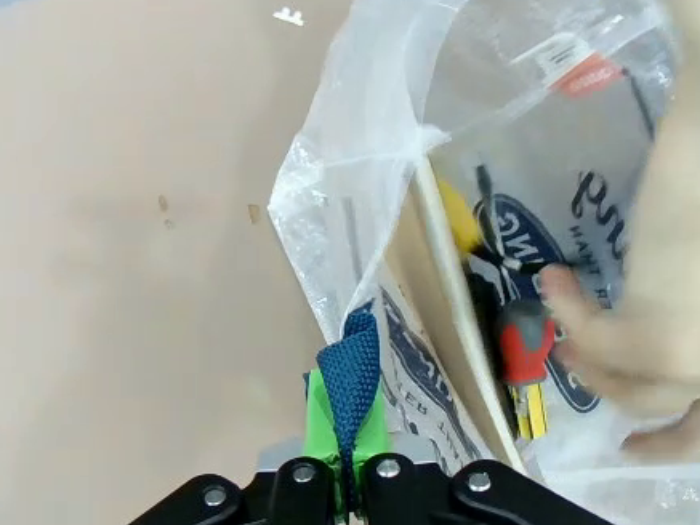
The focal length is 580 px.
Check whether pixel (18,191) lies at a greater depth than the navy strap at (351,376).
yes
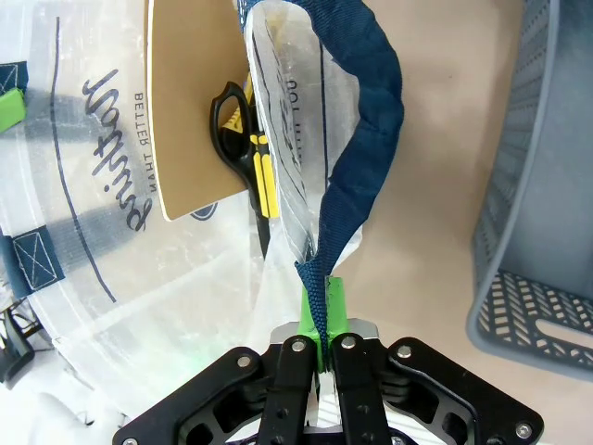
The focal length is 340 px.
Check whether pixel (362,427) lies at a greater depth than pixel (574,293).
no
